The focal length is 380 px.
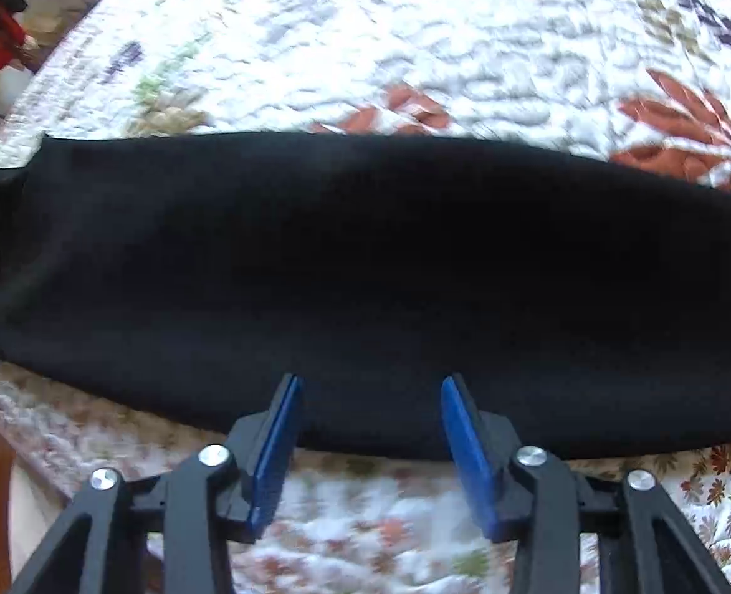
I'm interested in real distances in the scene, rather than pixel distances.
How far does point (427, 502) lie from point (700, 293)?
14.4 centimetres

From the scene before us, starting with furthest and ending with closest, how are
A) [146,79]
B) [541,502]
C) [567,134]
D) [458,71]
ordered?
[146,79] → [458,71] → [567,134] → [541,502]

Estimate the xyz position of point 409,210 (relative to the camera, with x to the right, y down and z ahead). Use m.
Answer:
(0.018, -0.035, 0.151)

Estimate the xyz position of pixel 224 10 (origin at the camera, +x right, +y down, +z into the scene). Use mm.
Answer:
(-146, -291, 291)

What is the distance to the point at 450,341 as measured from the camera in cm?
14.2

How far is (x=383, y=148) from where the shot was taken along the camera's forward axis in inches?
6.19

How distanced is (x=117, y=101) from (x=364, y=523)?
15.93 inches

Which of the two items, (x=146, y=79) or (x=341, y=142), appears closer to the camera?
(x=341, y=142)

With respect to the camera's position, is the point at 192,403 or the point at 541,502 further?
the point at 192,403

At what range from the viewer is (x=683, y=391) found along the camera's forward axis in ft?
0.360

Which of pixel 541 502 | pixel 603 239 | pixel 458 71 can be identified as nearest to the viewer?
pixel 541 502

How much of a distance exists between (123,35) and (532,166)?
0.557 meters

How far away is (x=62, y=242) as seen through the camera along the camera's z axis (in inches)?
8.21

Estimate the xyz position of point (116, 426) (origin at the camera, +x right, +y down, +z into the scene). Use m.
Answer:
(-0.143, 0.074, 0.176)

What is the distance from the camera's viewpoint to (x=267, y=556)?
14.2 cm

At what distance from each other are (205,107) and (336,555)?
0.283 meters

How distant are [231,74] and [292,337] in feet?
0.699

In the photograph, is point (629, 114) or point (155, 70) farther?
point (155, 70)

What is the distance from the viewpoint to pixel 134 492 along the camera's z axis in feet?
0.224

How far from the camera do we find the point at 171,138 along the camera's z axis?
0.644ft

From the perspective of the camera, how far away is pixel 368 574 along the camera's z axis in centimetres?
12.9

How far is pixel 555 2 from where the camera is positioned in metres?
0.185

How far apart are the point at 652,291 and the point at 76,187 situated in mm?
351
